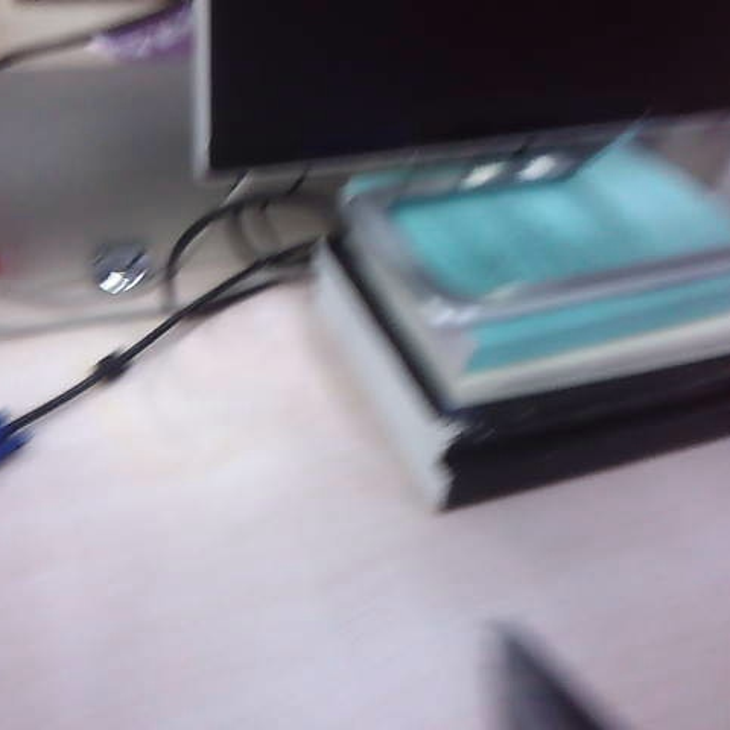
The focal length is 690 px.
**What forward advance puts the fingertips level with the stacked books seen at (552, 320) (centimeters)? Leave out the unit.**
30

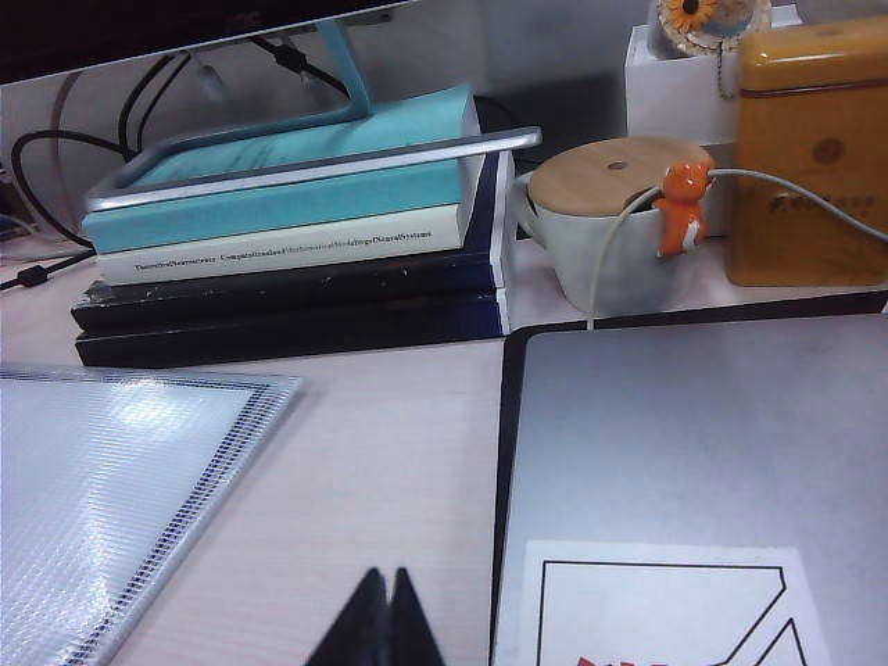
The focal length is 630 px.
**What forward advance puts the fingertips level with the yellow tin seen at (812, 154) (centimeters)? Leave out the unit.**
27

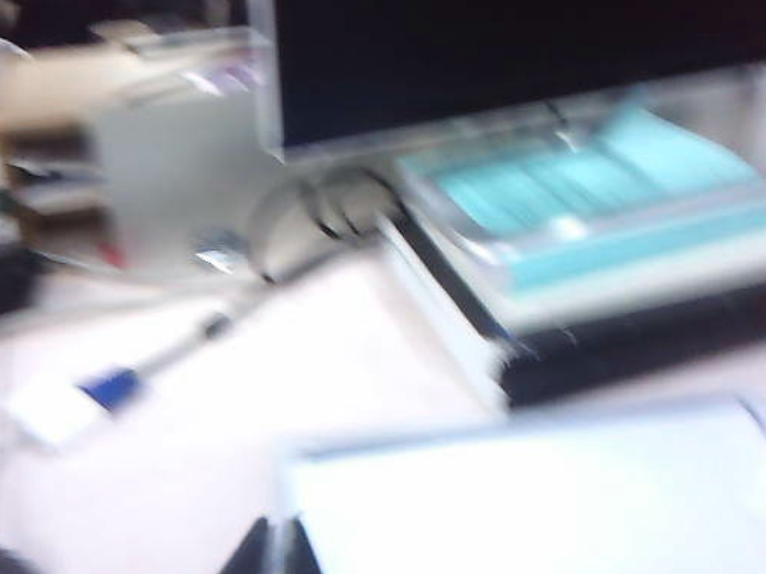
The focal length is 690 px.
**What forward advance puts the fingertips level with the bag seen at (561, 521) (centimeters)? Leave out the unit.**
21

